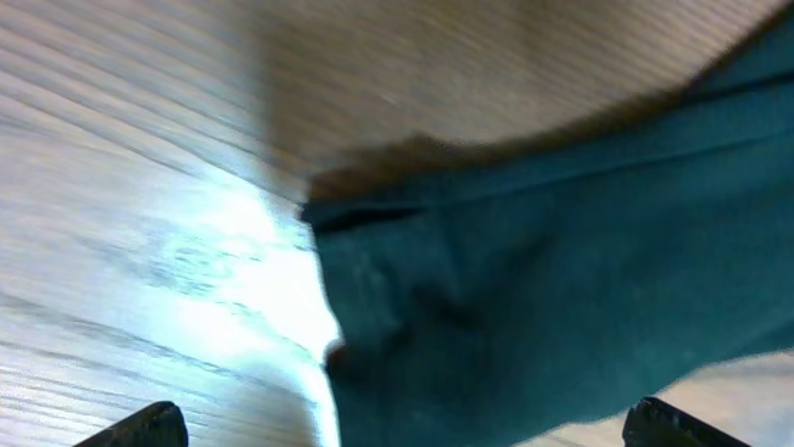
The left/right displacement of the black garment @ x=549, y=279 relative to the tool tip is 0.057 meters to the right.
